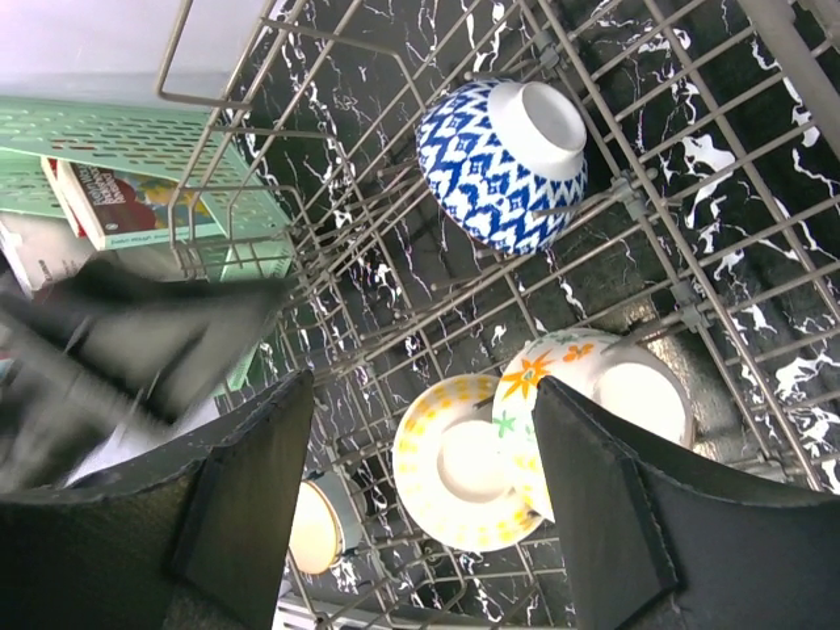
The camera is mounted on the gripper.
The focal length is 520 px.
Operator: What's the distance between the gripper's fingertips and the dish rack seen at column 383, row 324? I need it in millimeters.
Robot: That's about 410 millimeters.
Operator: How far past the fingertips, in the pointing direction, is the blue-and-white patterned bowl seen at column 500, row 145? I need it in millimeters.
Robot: Estimated 171 millimeters.
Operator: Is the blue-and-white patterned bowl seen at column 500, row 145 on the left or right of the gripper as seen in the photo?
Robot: It's right for the blue-and-white patterned bowl seen at column 500, row 145.
